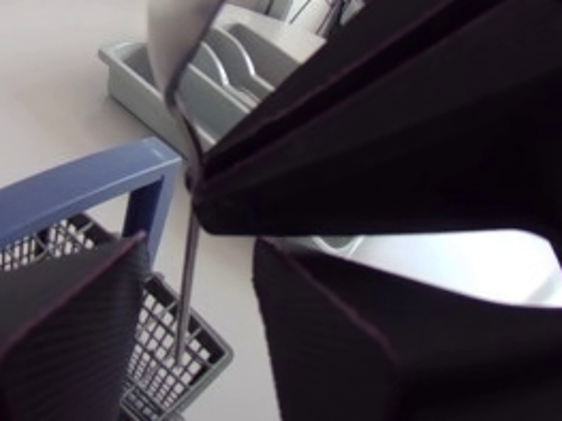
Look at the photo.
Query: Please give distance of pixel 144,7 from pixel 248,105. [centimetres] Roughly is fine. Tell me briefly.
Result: The straight-line distance between pixel 144,7 and pixel 248,105 is 33 cm.
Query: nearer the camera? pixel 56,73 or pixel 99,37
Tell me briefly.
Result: Weighing pixel 56,73 against pixel 99,37 for camera distance, the nearer is pixel 56,73.
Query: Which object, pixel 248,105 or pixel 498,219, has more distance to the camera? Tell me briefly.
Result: Between pixel 248,105 and pixel 498,219, the greater distance from the camera belongs to pixel 248,105.
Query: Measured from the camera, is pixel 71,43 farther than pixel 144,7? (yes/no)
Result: no
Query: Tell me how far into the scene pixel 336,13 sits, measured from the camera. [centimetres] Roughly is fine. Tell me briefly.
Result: Looking through the camera, pixel 336,13 is about 144 cm away.
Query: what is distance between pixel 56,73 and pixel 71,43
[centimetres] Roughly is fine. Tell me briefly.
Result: In the real scene, pixel 56,73 and pixel 71,43 are separated by 9 cm, point to point.
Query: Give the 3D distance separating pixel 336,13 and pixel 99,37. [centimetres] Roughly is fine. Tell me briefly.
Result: Measured in 3D, the distance from pixel 336,13 to pixel 99,37 is 99 cm.
